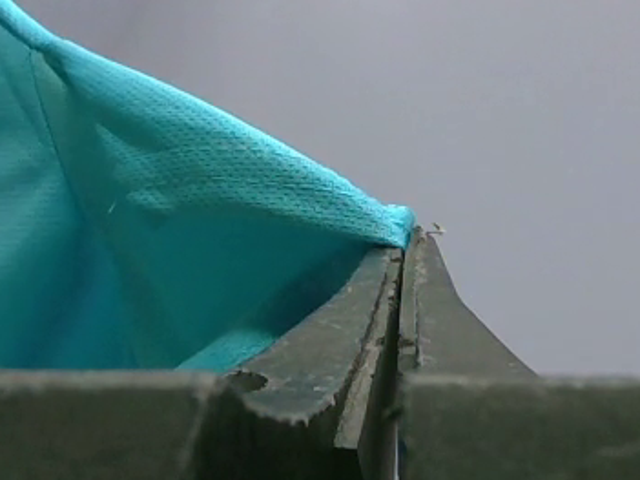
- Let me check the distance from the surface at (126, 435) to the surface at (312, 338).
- Somewhere around 5.8 cm.
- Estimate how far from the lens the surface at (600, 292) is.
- 60.9 cm or so.
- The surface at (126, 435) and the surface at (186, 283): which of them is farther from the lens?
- The surface at (186, 283) sits farther back.
